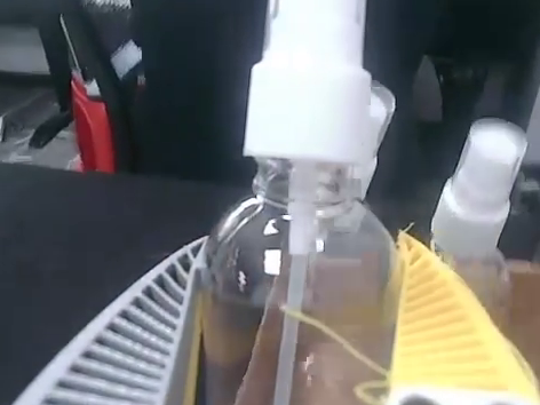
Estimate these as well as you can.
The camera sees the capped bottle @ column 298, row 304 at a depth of 10.4 cm.
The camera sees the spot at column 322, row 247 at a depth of 10.4 cm.
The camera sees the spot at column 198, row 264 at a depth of 11.6 cm.
